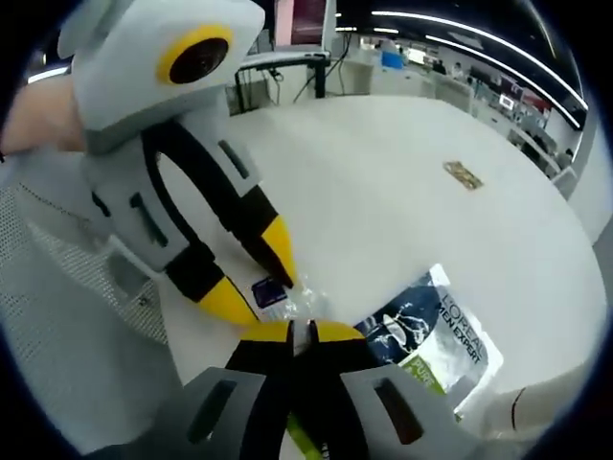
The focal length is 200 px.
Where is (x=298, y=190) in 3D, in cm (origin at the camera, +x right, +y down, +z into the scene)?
(-0.5, -4.3, 21.1)

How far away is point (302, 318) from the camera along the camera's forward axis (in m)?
0.128

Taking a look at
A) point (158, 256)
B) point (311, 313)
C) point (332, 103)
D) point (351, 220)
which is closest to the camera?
point (158, 256)

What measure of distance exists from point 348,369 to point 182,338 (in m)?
0.123

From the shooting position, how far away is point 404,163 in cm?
24.8

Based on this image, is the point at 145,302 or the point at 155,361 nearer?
the point at 155,361

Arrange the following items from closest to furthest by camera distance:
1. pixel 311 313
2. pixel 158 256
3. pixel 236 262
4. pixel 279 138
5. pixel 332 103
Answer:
pixel 158 256
pixel 311 313
pixel 236 262
pixel 279 138
pixel 332 103

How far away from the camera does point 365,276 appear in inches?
5.77

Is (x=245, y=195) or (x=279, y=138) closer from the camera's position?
(x=245, y=195)

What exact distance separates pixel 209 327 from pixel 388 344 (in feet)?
0.407

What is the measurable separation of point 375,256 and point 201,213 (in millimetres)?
176

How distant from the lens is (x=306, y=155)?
10.15 inches

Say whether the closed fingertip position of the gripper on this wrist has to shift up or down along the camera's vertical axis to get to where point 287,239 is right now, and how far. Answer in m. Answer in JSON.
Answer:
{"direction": "up", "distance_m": 0.050}

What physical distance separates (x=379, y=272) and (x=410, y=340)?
0.193ft

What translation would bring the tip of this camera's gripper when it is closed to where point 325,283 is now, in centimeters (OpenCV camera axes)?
(0.5, -1.7, 1.7)

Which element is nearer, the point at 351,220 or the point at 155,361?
the point at 155,361

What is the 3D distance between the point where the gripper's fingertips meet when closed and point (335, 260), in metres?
0.046

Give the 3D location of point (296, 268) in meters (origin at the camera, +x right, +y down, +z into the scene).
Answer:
(-0.005, 0.029, 0.153)

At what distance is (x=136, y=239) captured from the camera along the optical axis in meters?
0.066

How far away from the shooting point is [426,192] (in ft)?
0.686

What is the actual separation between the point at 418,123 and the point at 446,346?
0.465m

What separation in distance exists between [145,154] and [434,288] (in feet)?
0.681

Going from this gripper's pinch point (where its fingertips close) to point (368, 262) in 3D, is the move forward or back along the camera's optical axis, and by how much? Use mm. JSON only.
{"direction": "forward", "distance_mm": 27}

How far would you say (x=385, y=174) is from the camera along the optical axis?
229mm

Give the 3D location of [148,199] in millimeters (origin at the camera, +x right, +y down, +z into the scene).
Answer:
(-69, -14, 71)

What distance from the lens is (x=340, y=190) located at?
0.690 ft

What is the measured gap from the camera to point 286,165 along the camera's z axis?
0.244 metres
